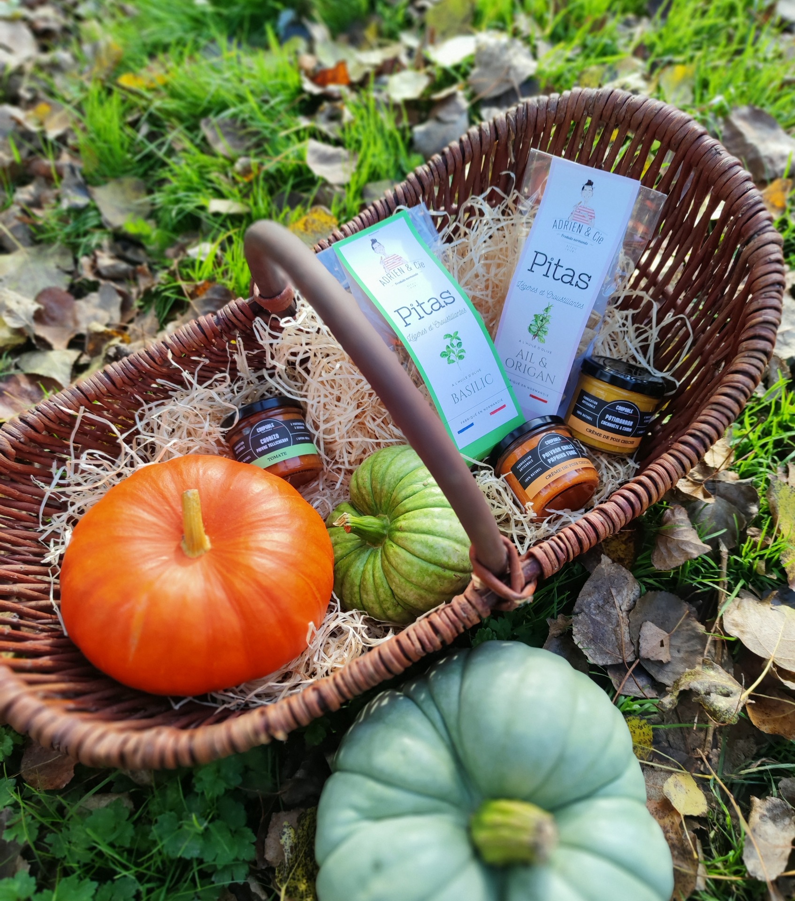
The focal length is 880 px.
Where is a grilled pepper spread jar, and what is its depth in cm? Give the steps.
Location: (545, 467)
Edges: (507, 434), (587, 501)
Apparent size = √((587 - 507)² + (501 - 434)²) = 104 px
Real size ≈ 7.3 cm
Distance = focal length × real size / apparent size = 880 × 7.3 / 104 = 61.8 cm
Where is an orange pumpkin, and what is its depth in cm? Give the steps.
Location: (195, 576)
Edges: (63, 611), (328, 540)
Apparent size = √((328 - 63)² + (611 - 540)²) = 274 px
Real size ≈ 16.7 cm
Distance = focal length × real size / apparent size = 880 × 16.7 / 274 = 53.6 cm
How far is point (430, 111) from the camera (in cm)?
92.1
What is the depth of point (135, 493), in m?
0.569
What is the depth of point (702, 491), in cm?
67.0
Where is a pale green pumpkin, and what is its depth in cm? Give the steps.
Location: (397, 540)
Edges: (389, 447), (404, 622)
Apparent size = √((404 - 389)² + (622 - 447)²) = 176 px
Real size ≈ 11.8 cm
Distance = focal length × real size / apparent size = 880 × 11.8 / 176 = 59.0 cm
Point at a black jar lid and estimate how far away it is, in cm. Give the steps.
Location: (624, 376)
Edges: (582, 361), (664, 389)
Apparent size = √((664 - 582)² + (389 - 361)²) = 87 px
Real size ≈ 6.3 cm
Distance = focal length × real size / apparent size = 880 × 6.3 / 87 = 63.7 cm
